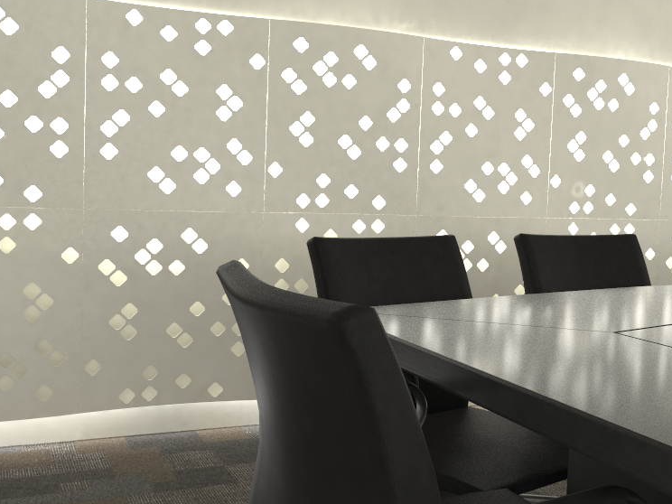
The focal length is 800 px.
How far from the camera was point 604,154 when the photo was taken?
11.1ft

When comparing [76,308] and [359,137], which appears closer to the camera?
[76,308]

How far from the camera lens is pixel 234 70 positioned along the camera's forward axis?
8.68 ft

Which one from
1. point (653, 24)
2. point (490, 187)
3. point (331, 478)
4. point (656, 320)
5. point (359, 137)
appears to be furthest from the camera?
point (653, 24)

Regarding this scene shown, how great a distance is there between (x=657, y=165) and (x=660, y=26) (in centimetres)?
60

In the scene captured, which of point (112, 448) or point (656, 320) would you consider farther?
point (112, 448)

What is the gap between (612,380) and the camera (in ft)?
2.96

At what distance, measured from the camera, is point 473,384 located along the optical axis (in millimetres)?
933

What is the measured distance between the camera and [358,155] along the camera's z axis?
2865mm

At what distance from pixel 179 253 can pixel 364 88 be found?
88 centimetres

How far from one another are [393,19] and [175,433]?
65.5 inches

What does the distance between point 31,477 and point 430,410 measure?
122cm

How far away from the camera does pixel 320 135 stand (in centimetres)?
279

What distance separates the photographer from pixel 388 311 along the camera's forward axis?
133 cm

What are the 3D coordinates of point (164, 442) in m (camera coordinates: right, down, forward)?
(-0.56, 0.62, 2.62)

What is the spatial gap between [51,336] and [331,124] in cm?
117

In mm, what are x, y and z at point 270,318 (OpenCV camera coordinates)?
(-68, 68, 825)

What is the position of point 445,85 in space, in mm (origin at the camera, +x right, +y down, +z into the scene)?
(408, -620, 2979)

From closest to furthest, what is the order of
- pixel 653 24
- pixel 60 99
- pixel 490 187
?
pixel 60 99 → pixel 490 187 → pixel 653 24

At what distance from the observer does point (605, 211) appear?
11.0 ft

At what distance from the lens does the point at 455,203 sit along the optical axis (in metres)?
3.02

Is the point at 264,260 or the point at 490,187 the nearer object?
the point at 264,260

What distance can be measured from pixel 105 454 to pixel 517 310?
5.19 ft
